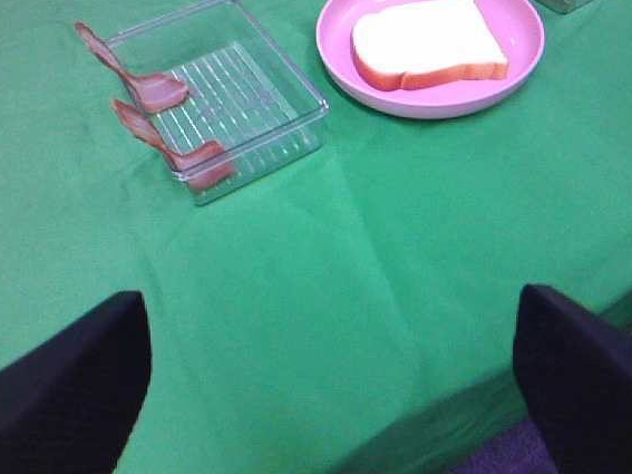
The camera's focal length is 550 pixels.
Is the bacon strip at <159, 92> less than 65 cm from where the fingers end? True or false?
true

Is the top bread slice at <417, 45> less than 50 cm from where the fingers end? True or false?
true

